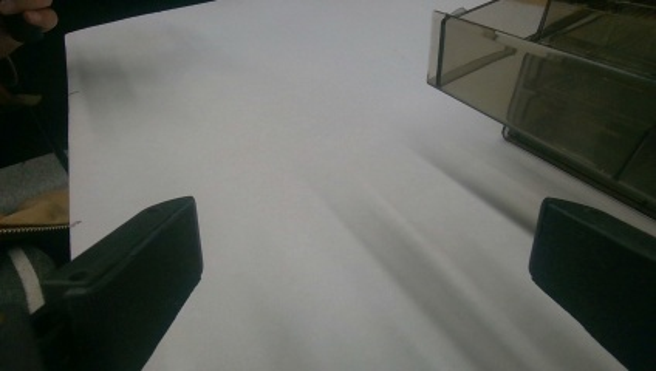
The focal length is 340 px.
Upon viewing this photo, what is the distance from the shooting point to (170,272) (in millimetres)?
75

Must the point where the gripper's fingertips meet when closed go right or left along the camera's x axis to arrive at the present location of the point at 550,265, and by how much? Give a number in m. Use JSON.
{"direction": "right", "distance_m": 0.047}

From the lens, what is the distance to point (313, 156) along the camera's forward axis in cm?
22.1

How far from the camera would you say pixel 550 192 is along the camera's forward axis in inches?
7.20

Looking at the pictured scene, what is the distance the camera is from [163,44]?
15.63 inches

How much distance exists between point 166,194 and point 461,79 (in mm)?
175

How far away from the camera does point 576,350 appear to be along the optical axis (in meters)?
0.125

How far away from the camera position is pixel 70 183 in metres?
0.220

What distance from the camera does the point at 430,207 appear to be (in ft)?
0.595

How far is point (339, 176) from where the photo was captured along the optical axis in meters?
0.205

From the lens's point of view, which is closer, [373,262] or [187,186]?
[373,262]

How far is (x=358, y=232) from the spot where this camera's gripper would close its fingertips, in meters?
0.063

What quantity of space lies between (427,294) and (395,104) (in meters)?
0.160

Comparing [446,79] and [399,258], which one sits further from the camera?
[399,258]

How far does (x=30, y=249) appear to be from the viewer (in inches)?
9.40

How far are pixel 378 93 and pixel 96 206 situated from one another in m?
0.214

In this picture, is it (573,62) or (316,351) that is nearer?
(573,62)

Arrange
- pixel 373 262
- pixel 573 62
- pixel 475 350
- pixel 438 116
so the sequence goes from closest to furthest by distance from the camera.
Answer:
pixel 573 62 < pixel 475 350 < pixel 373 262 < pixel 438 116

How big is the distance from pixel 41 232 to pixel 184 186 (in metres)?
0.129

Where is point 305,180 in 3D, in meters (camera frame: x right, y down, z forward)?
(-0.013, -0.004, 0.205)

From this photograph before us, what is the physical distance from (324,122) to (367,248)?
0.116 meters

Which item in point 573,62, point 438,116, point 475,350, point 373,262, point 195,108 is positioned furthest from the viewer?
point 195,108

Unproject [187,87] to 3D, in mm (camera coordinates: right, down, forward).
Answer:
(-128, -92, 310)

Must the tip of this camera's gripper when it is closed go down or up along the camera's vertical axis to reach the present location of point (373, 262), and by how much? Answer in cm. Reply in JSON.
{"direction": "down", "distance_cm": 2.8}

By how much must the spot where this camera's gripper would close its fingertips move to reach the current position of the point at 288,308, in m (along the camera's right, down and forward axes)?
(-0.026, 0.045, 0.034)

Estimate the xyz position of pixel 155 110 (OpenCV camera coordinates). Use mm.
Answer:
(-145, -64, 282)

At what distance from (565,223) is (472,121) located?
0.175 metres
